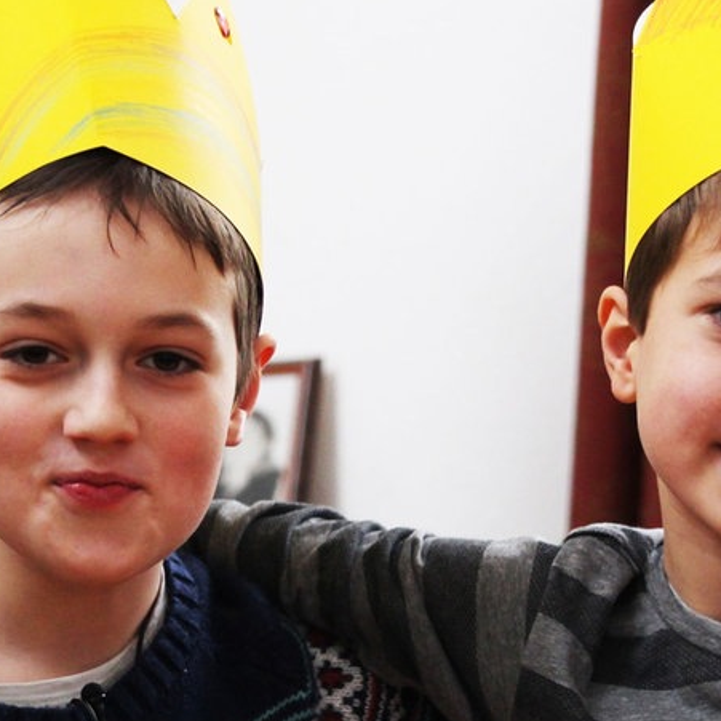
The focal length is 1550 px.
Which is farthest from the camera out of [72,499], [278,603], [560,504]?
[560,504]

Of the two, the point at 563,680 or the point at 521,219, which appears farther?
the point at 521,219

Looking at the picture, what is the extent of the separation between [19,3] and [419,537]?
0.46 metres

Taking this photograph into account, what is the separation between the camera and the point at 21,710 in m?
1.00

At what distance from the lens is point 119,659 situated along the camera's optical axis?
1.07 metres

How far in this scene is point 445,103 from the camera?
2.48 m

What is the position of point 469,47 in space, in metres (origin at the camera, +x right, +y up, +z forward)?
(0.17, 0.49, 2.46)

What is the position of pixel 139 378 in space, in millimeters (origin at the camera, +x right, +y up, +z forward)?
(-141, -11, 998)

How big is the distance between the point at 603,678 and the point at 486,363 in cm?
141

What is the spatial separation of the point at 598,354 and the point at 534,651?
3.68ft

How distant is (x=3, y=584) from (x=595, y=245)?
124cm

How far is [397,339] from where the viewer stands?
98.1 inches

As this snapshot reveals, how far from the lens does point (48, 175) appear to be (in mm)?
1018

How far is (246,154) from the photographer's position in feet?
3.74

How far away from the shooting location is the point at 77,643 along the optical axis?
106 cm

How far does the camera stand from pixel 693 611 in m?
1.05

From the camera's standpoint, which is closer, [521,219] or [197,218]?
[197,218]

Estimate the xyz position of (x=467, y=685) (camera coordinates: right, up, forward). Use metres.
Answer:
(0.07, -0.23, 1.07)

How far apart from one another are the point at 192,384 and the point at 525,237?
4.78 ft

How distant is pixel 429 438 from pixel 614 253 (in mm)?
514

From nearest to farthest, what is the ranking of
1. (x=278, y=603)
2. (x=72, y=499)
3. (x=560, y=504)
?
(x=72, y=499)
(x=278, y=603)
(x=560, y=504)

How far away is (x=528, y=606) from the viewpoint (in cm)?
106

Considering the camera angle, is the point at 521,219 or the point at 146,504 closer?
the point at 146,504
